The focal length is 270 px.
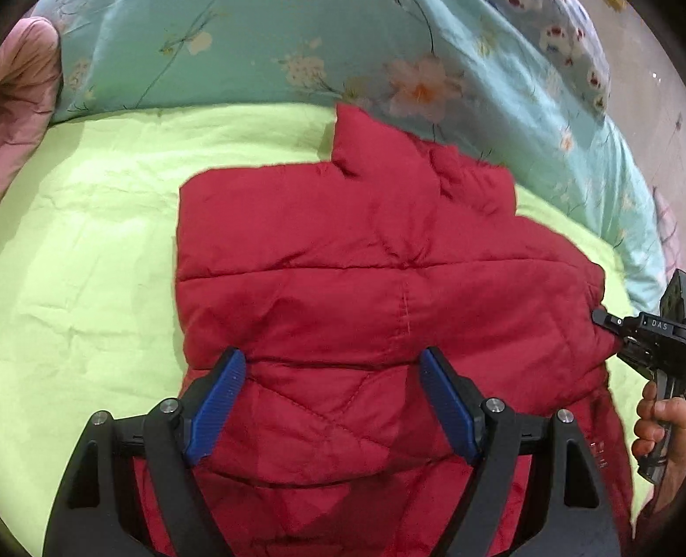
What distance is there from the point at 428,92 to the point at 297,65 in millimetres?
167

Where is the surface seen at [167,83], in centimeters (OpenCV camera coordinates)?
(-22.4, -25.2, 22.1)

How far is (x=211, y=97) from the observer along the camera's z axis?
25.6 cm

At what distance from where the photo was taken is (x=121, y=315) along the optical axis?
14.8 centimetres

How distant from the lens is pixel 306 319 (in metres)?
0.135

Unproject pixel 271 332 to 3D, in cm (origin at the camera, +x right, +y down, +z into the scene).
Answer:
(-3.7, 2.8, 13.4)

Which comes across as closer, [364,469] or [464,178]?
[364,469]

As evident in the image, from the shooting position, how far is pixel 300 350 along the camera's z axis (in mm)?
134

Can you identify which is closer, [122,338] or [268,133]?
[122,338]

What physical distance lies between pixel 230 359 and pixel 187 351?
0.041 metres

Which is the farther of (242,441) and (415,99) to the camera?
(415,99)

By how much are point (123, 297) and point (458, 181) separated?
33.8cm

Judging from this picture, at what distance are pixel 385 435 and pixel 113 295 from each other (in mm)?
214

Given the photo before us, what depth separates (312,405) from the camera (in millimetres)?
126

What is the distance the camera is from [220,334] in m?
0.126

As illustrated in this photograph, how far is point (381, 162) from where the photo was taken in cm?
24.4

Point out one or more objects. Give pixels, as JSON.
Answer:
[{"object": "green bed sheet", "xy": [91, 236]}]

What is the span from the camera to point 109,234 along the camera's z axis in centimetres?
17.2
